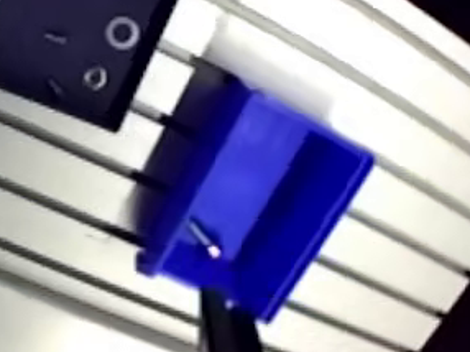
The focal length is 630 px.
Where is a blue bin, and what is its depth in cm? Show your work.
Location: (271, 176)
Opposite edges: (182, 171), (321, 245)
Size in pixels = √((321 − 182)² + (245 − 171)²) = 157 px
Real size ≈ 11.4 cm
Distance from the camera = focal length × real size ÷ size in pixels = 630 × 11.4 ÷ 157 = 45.7 cm
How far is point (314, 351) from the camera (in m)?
0.57
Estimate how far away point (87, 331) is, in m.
0.54
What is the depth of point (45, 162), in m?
0.48
